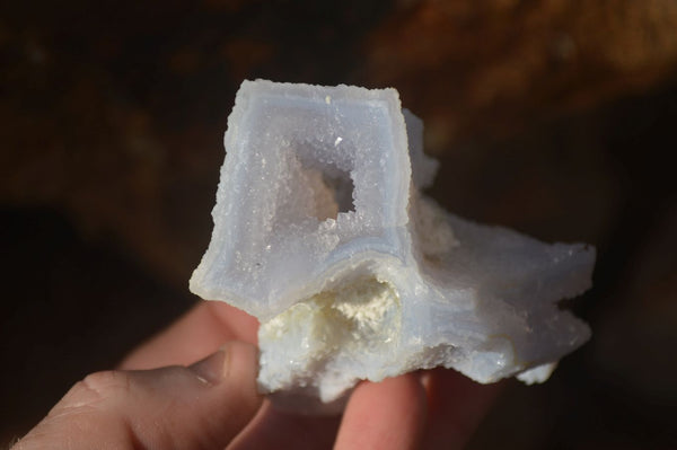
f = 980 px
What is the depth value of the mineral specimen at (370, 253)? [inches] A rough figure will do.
Approx. 7 in.
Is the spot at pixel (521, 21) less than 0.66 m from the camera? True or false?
True.
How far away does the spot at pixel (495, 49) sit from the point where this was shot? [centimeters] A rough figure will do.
Approx. 27 cm.
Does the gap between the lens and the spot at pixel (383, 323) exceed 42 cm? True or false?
False.
